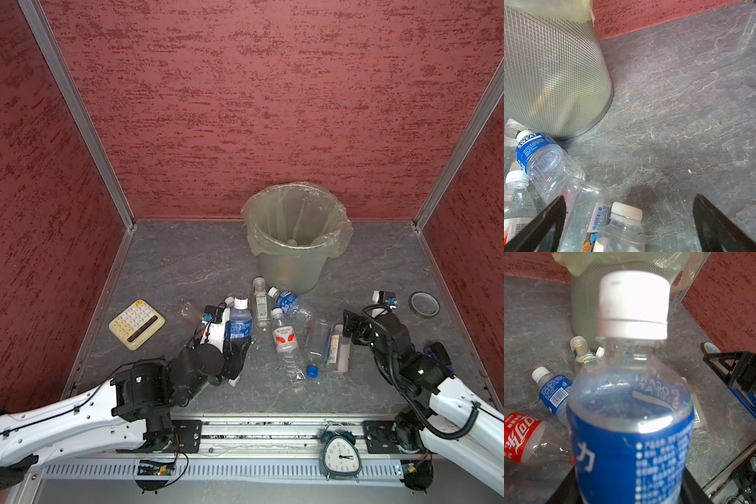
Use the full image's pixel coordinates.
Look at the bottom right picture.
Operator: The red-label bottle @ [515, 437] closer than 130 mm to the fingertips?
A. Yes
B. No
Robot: B
